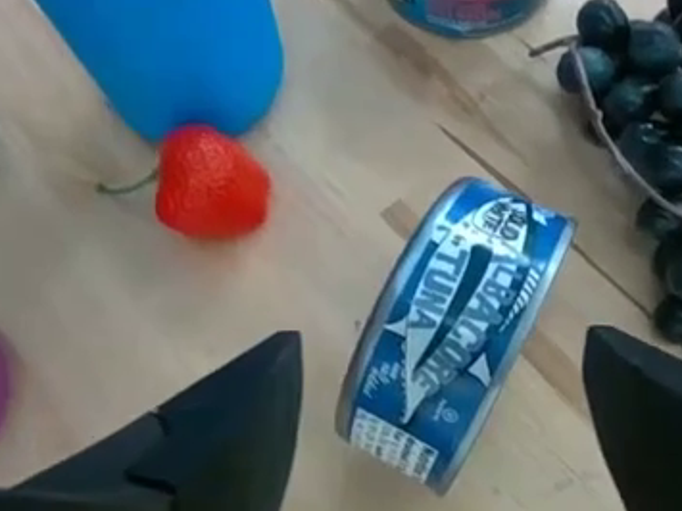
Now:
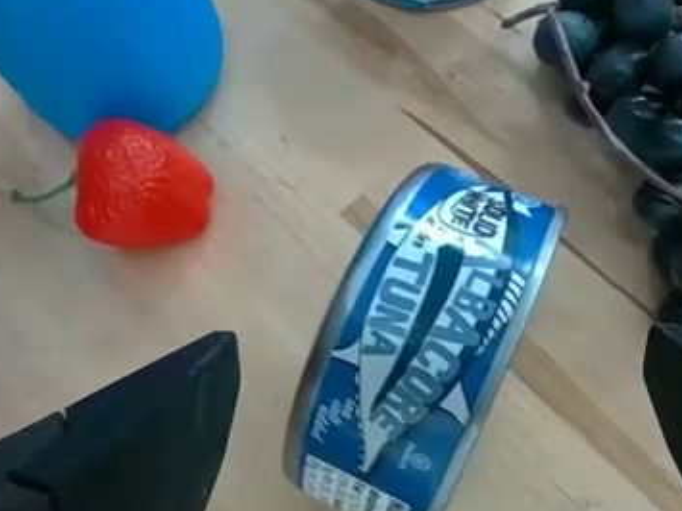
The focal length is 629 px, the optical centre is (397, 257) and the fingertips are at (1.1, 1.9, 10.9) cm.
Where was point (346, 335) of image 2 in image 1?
[396, 312]
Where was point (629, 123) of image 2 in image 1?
[636, 147]
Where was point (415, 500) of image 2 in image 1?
[443, 447]
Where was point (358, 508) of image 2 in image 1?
[396, 453]
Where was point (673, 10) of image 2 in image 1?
[681, 49]
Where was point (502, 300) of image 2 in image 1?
[521, 290]
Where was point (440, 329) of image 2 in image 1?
[471, 310]
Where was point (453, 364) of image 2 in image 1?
[480, 338]
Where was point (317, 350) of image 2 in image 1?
[371, 324]
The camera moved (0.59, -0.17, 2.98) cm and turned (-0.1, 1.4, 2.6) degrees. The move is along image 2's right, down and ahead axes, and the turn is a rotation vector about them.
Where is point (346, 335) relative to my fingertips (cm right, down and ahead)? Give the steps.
In image 1: (396, 312)
Lens distortion: small
Without the rotation = (396, 312) rotated by (0.1, -1.4, -2.6) degrees = (383, 311)
Parallax in x = 383 − 346 = 37 px
Pixels from centre = 383 − 397 = -14 px
Depth = (focal length × move right − pixels from centre × move ahead) / parallax = (629 × 0.59 − (-14) × 2.98) / 37 = (371.11 − (-41.72)) / 37 = 412.83 / 37 = 11.2 cm
Right of the camera = (x − centre x) × depth / focal length = (346 − 397) × 11.2 / 629 = -0.9 cm
Down from the camera = (y − centre y) × depth / focal length = (335 − 257) × 11.2 / 629 = 1.4 cm
From the fingertips = (right, down, depth) − fingertips = (-0.9, 1.4, 11.2) − (1.1, 1.9, 10.9) = (-2.0, -0.5, 0.3) cm
Would the fingertips close on that exact spot? yes
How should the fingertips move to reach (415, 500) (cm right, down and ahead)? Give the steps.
In image 1: (443, 447)
Lens distortion: small
Without the rotation = (443, 447) rotated by (0.1, -1.4, -2.6) degrees = (436, 444)
Parallax in y = 444 − 500 = -56 px
Pixels from centre = 444 − 257 = 187 px
Depth = (focal length × move down − pixels from centre × move ahead) / parallax = (629 × (-0.17) − 187 × 2.98) / (-56) = (-106.93 − 557.26) / (-56) = -664.19 / (-56) = 11.9 cm
Right of the camera = (x − centre x) × depth / focal length = (415 − 397) × 11.9 / 629 = 0.3 cm
Down from the camera = (y − centre y) × depth / focal length = (500 − 257) × 11.9 / 629 = 4.6 cm
From the fingertips = (right, down, depth) − fingertips = (0.3, 4.6, 11.9) − (1.1, 1.9, 10.9) = (-0.8, 2.7, 1.0) cm
Would the fingertips close on that exact spot? no
